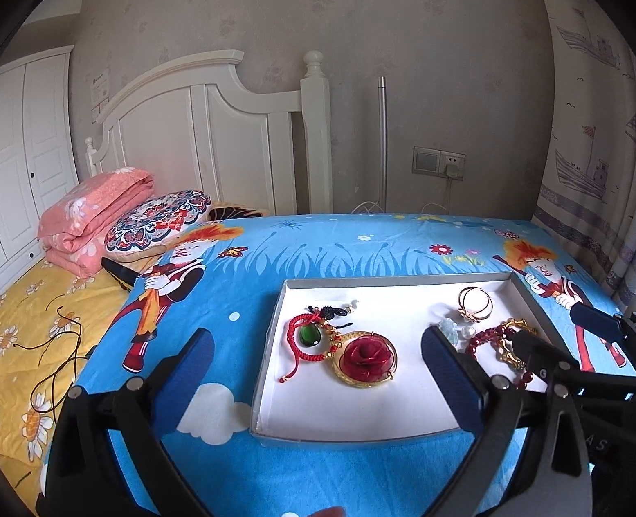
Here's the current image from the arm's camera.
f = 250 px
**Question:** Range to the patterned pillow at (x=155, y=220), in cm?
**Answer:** Maybe 57.2 cm.

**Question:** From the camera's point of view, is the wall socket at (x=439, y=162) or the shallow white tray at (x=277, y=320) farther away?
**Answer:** The wall socket, by depth.

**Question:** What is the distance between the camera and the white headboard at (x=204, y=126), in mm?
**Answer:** I'd say 777 mm.

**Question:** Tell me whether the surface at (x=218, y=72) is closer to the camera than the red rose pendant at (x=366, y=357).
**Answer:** no

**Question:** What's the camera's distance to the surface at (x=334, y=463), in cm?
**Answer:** Around 13.6 cm.

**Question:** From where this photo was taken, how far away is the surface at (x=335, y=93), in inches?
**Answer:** 26.3 in or so.

